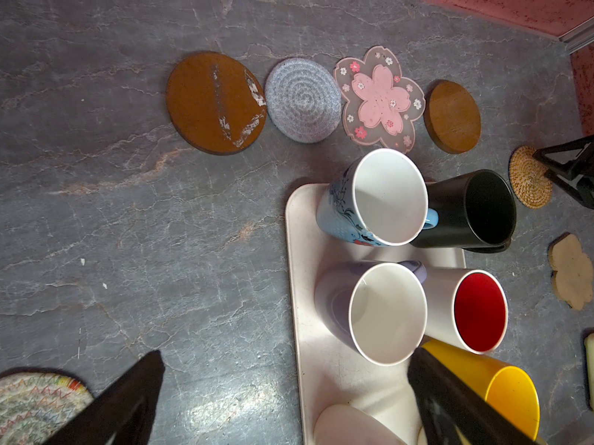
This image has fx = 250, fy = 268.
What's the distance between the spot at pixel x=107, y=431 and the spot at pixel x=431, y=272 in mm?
332
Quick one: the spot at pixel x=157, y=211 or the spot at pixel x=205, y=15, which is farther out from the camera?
spot at pixel x=205, y=15
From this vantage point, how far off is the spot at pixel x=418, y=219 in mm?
238
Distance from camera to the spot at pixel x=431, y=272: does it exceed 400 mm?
No
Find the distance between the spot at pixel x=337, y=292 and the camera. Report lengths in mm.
249
